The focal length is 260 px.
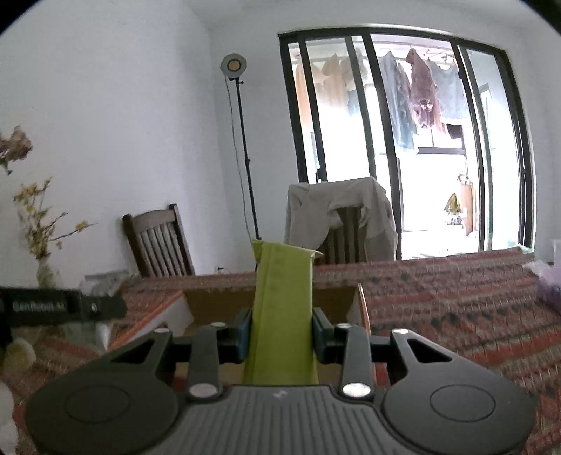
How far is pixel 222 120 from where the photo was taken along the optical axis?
1847mm

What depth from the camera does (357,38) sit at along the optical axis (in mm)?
1619

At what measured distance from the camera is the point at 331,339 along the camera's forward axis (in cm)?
9.6

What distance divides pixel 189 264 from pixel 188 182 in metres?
0.514

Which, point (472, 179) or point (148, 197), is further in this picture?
point (472, 179)

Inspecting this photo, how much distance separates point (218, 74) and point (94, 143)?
4.896ft

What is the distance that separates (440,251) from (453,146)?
1.683 m

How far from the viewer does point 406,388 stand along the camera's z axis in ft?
0.173

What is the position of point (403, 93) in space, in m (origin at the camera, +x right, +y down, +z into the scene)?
(1.245, -1.628, 2.090)

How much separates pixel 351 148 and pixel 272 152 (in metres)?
0.648

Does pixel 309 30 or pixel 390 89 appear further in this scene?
pixel 390 89

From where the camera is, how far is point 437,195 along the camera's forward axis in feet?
10.559

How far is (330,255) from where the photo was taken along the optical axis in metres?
1.264

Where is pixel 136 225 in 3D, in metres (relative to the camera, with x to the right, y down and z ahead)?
(-0.583, -0.108, 0.927)

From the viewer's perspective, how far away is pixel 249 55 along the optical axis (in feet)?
5.589

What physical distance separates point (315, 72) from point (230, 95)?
90.2 cm

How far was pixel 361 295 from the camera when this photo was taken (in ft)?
1.188

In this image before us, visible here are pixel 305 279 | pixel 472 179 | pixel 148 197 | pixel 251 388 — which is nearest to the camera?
pixel 251 388

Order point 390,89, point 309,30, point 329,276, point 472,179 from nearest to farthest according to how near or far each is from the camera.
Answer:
point 329,276, point 309,30, point 390,89, point 472,179

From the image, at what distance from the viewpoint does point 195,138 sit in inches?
60.17

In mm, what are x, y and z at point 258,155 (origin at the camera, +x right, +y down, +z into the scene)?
(-177, -745, 1904)

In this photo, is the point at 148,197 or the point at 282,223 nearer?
the point at 148,197

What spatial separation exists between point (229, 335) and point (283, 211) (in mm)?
1930
